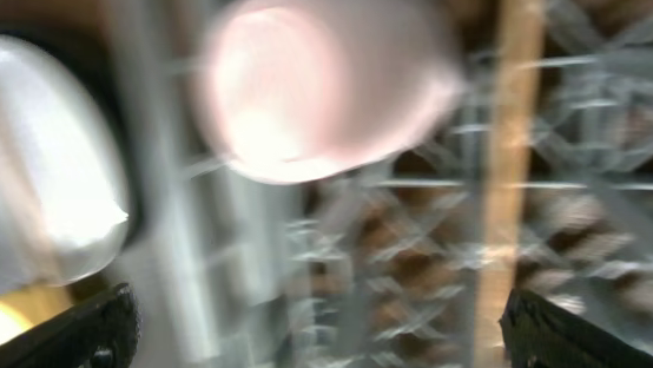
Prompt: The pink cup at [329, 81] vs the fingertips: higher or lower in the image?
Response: higher

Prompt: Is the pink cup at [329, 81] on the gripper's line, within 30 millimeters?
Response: no

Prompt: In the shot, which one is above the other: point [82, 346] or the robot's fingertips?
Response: the robot's fingertips

